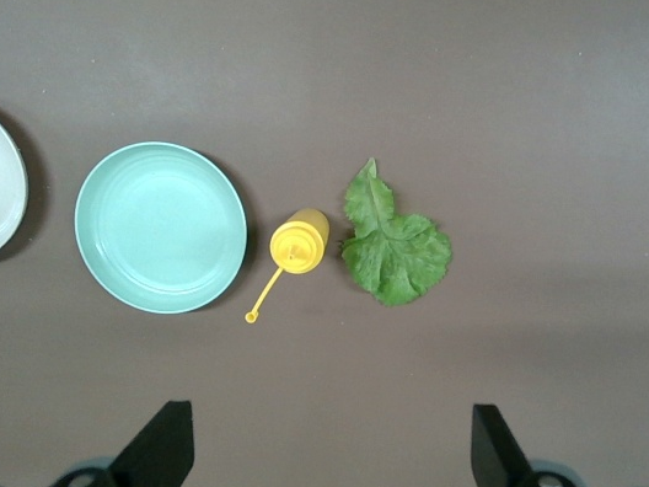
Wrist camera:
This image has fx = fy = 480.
**Question:** Could you tell me the width of the mint-green plate?
A) 13.0 centimetres
B) 19.8 centimetres
C) 30.2 centimetres
**Answer:** B)

**Question:** Where along the depth axis is the yellow bottle, counting from the camera?
A) 41.0 centimetres
B) 84.4 centimetres
**Answer:** A)

**Question:** Next, the distance between the leaf located at column 396, row 255 and the mint-green plate located at column 161, row 228.
A) 19.2 centimetres
B) 27.9 centimetres
C) 40.5 centimetres
**Answer:** B)

